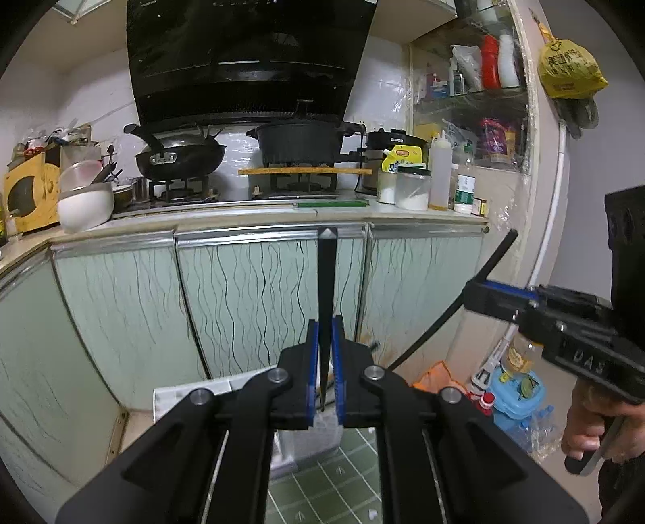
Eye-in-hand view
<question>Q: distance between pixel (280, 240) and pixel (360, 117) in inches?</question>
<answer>~32.2 inches</answer>
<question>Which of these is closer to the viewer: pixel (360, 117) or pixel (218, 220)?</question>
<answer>pixel (218, 220)</answer>
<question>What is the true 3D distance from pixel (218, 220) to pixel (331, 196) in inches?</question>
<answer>~13.3 inches</answer>
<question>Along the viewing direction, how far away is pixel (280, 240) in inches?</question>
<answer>~21.4 inches</answer>
